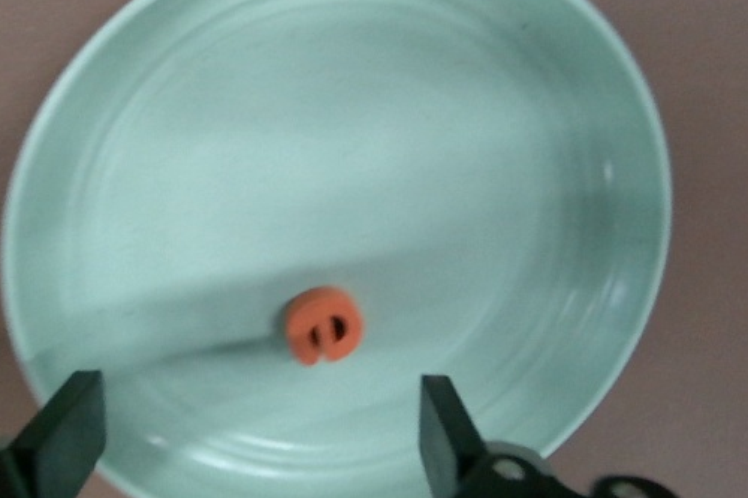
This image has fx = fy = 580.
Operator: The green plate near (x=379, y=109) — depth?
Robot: About 177 mm
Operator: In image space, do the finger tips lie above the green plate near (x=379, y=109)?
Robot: No
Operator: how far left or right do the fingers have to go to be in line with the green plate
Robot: 34 mm right
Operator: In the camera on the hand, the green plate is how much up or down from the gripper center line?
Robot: 79 mm up
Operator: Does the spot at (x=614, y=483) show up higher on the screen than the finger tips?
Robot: No
